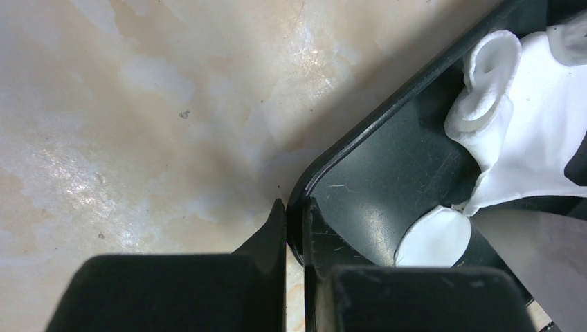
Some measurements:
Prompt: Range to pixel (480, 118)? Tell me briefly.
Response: Approximately 151 millimetres.

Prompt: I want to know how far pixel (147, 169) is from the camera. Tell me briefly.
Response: It's 124 millimetres away.

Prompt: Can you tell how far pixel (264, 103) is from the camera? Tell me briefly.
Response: Close to 132 millimetres.

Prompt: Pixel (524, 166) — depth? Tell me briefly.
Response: The camera is 199 millimetres from pixel (524, 166).

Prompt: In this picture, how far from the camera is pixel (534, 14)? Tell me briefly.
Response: Approximately 164 millimetres.

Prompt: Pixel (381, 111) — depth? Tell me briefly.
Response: Roughly 153 millimetres from the viewpoint.

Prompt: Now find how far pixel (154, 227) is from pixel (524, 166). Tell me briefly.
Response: approx 228 millimetres

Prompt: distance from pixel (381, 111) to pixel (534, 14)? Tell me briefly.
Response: I get 104 millimetres.

